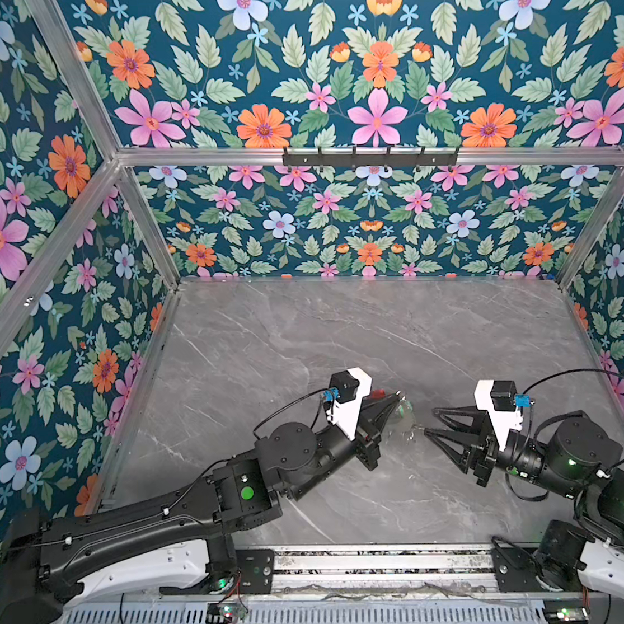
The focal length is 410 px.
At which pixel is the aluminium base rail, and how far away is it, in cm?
(447, 568), 76.9 cm
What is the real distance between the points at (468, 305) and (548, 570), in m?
0.68
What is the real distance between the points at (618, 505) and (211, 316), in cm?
99.9
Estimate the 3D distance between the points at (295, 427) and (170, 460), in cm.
56.0
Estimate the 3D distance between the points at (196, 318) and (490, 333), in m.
0.81
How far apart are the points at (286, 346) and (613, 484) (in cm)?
77.1
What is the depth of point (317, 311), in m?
1.16
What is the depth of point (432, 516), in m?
0.83
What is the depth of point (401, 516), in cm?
82.3
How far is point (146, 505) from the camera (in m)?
0.48
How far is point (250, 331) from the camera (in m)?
1.11
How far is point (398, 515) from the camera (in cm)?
82.2
